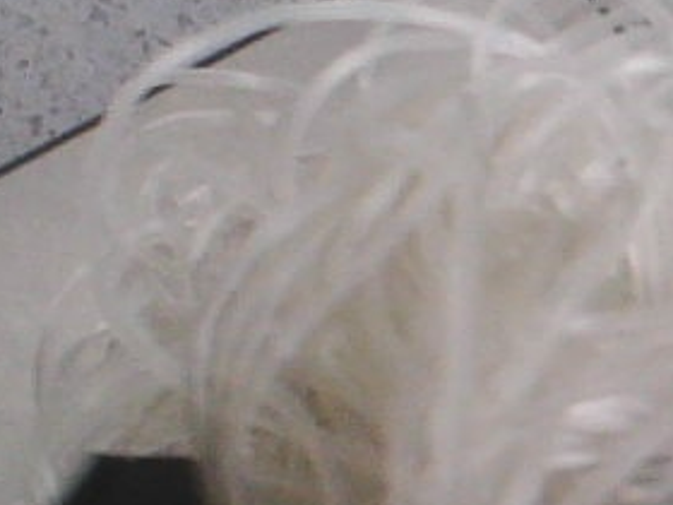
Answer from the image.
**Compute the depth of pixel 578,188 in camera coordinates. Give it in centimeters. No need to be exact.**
Approximately 11 cm.

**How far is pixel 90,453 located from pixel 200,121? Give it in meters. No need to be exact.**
Approximately 0.06 m.

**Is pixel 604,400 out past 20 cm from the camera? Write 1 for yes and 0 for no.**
0

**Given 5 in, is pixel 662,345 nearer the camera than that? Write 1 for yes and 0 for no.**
1

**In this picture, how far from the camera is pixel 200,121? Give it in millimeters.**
Approximately 190 mm.

